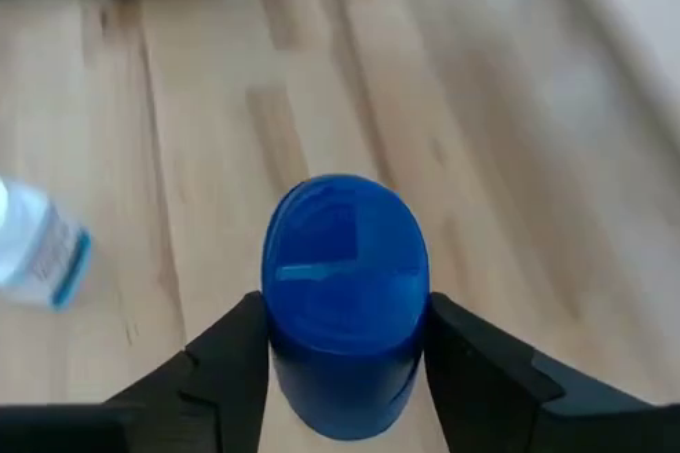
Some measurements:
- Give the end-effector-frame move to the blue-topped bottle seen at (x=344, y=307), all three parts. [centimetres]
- 0.4 centimetres to the left, then 1.1 centimetres up, then 1.8 centimetres back.
